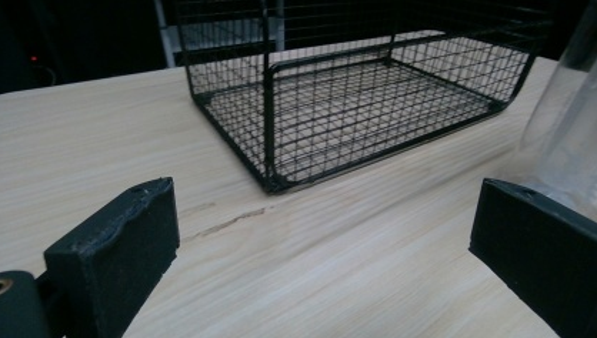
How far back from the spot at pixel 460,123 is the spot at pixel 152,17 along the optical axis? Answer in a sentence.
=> I'd say 1.405 m.
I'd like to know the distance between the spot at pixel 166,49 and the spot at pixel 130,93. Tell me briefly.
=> Around 1.689 m, point to point.
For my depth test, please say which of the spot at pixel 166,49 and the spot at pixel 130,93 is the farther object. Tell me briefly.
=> Farther: the spot at pixel 166,49
